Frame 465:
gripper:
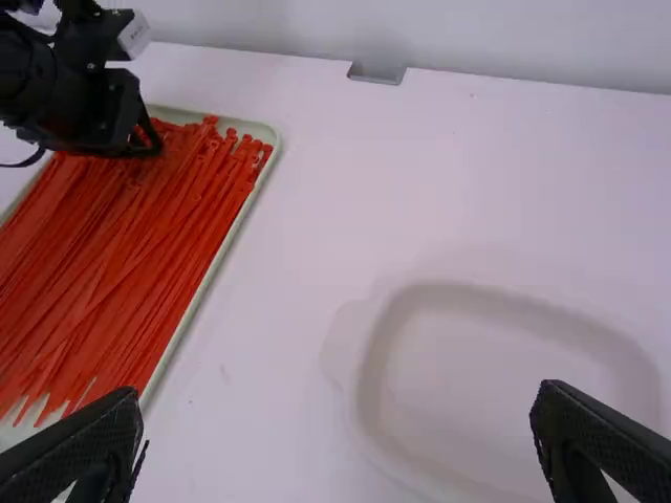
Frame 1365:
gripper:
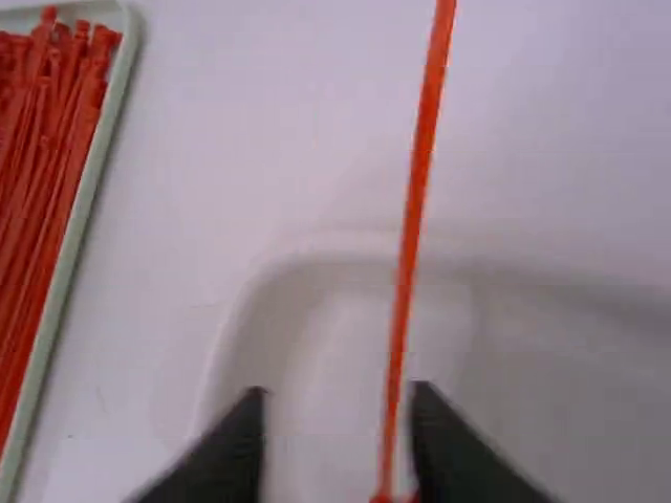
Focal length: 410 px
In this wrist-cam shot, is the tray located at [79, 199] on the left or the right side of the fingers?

Left.

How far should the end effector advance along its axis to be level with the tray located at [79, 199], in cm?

17.7cm.

